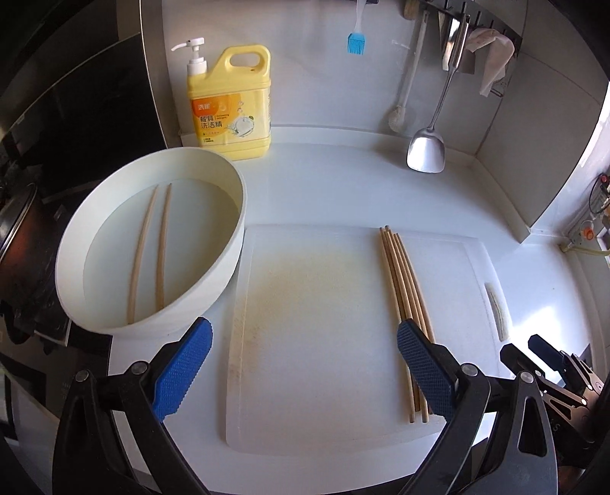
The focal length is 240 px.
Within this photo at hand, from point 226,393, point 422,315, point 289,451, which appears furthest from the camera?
point 422,315

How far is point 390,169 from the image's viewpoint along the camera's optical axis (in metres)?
0.43

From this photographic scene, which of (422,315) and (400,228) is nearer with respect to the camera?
(422,315)

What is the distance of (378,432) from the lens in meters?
0.17

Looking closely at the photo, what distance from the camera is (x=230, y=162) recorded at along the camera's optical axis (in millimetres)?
274

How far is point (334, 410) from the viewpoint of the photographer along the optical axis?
18.7 cm

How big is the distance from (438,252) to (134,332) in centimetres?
38.5

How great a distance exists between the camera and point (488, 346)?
22.4 centimetres

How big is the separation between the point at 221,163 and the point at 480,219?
1.592 ft

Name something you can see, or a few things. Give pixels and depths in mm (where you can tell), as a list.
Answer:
- white round basin (214,289): 213 mm
- pot (19,236)
- white brush (400,114): 393 mm
- yellow dish-soap jug (231,99): 298 mm
- white cutting board (317,324): 237 mm
- blue silicone brush (357,40)

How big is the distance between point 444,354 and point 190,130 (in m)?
0.55

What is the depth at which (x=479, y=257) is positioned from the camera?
1.004 feet

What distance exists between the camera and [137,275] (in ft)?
0.77

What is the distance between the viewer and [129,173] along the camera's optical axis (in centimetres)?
28.4

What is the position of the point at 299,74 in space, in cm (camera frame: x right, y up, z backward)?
(-1.1, 33.7, -33.9)

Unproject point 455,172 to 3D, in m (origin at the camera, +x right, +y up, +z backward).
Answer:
(0.373, 0.205, -0.465)

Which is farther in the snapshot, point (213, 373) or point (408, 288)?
point (408, 288)

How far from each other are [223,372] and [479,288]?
35.5cm
